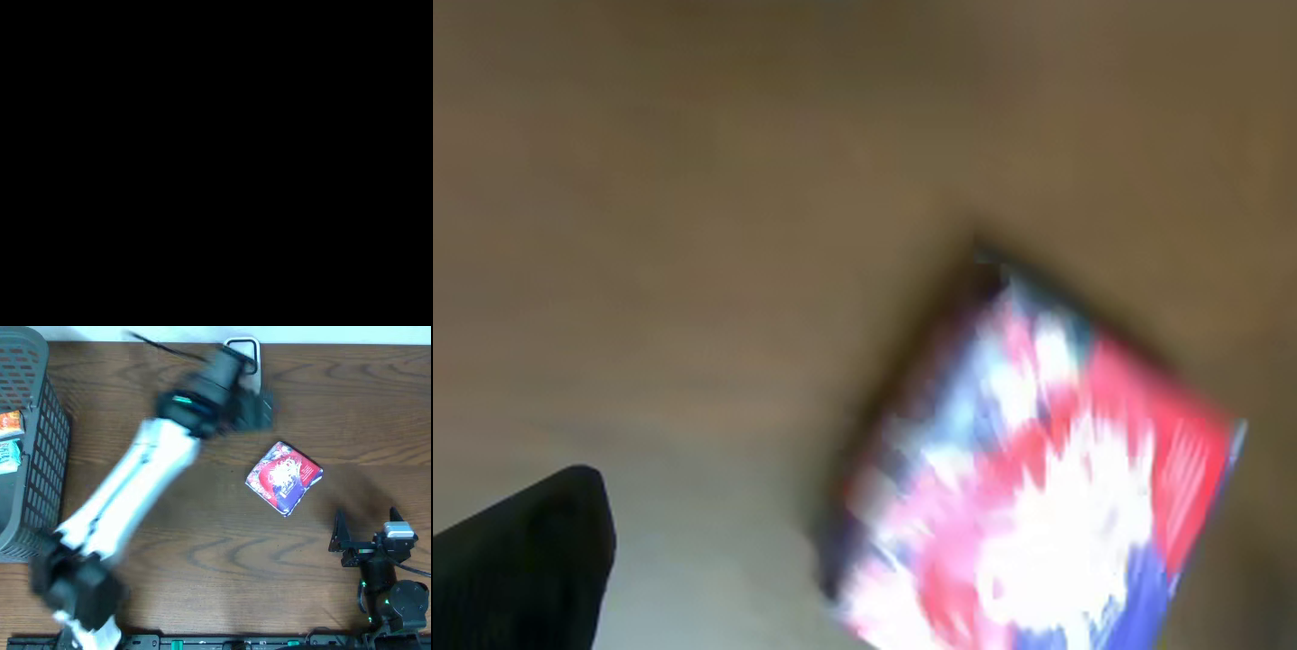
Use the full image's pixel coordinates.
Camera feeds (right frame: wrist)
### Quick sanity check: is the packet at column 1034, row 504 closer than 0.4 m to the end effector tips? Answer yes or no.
Yes.

